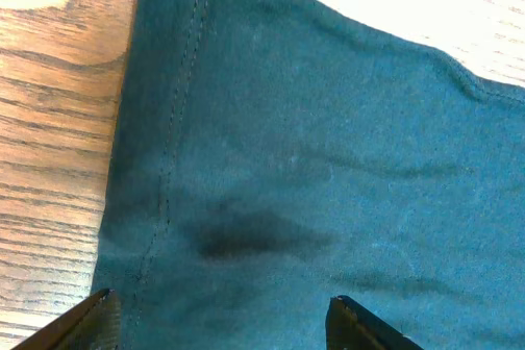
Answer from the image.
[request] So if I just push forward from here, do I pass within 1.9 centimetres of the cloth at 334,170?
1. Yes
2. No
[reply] 2
